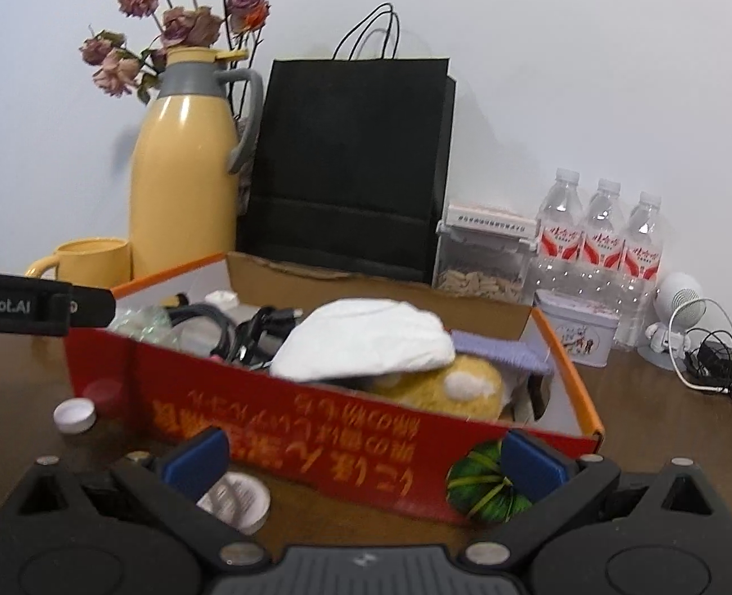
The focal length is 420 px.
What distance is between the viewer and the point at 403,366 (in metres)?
0.24

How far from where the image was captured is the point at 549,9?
463mm

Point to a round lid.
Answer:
[245,500]

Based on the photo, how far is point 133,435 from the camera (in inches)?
8.87

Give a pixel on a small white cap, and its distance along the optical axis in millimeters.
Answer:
(75, 414), 217 millimeters

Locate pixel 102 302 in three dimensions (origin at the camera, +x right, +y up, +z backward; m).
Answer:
(-0.121, 0.000, -0.164)

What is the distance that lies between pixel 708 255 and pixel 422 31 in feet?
1.77

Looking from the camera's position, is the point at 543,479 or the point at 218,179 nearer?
the point at 543,479

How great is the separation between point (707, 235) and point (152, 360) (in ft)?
2.26

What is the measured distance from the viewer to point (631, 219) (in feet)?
1.61

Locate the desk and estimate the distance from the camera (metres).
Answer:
(28, 405), 0.227 metres

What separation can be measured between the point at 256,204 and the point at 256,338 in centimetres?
30.8

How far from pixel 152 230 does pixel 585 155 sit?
0.57 meters

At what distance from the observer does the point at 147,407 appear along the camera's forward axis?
0.716ft

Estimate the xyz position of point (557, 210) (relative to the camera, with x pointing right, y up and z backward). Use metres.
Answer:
(0.254, 0.120, -0.509)

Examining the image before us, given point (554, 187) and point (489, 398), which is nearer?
point (489, 398)

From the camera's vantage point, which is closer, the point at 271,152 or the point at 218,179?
the point at 218,179

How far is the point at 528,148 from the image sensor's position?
0.53 m

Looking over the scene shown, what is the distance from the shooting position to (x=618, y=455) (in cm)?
26.6

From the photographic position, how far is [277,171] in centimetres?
53.6
